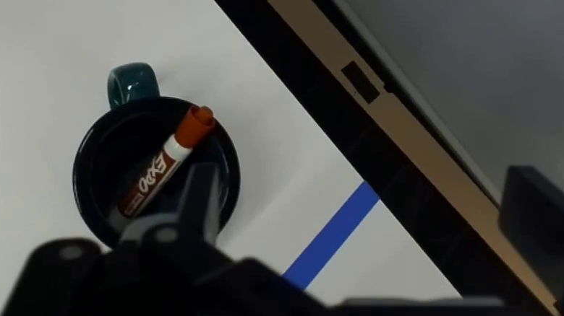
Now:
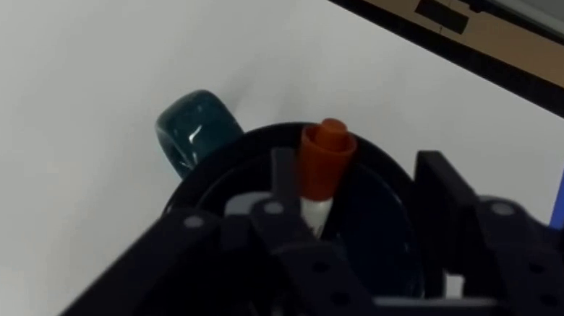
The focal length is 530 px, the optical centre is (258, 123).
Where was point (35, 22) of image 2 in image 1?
out of view
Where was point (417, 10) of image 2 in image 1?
[343, 70]
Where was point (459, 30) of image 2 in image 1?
[368, 100]
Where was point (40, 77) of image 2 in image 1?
[46, 11]
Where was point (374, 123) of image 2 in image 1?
[243, 127]
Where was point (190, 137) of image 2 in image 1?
[129, 87]
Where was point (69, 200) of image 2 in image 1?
[34, 94]
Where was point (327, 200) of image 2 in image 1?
[188, 147]
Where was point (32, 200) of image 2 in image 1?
[11, 85]
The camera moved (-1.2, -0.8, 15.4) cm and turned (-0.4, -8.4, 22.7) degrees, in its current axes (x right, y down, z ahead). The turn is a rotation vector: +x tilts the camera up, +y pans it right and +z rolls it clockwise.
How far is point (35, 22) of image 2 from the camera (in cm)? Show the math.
Same point in image 1: out of view, so can't triangulate
Estimated depth ≈ 28.1 cm
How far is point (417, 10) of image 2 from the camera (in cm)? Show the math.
Same point in image 1: (343, 70)
Lens distortion: small
Corrected for the turn = (343, 70) rotated by (0.4, 8.4, -22.7) degrees = (394, 19)
Shift in x = 394 - 417 = -23 px
Pixels from centre = 394 - 258 = 136 px
Depth = (focal length * move right - pixels from centre * move ahead) / shift = (530 * (-1.2) - 136 * 15.4) / (-23) = (-636 - 2094.4) / (-23) = -2730.4 / (-23) = 118.7 cm
